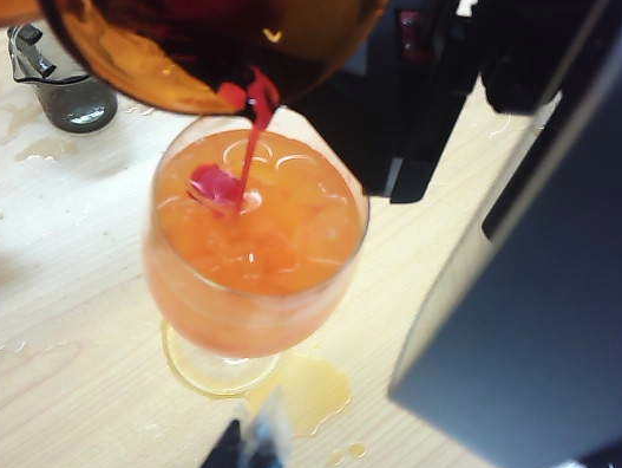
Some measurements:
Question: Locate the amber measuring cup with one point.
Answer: <205, 13>

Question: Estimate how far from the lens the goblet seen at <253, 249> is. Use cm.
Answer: ~16.2 centimeters

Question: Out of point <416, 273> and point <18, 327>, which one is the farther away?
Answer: Point <416, 273>

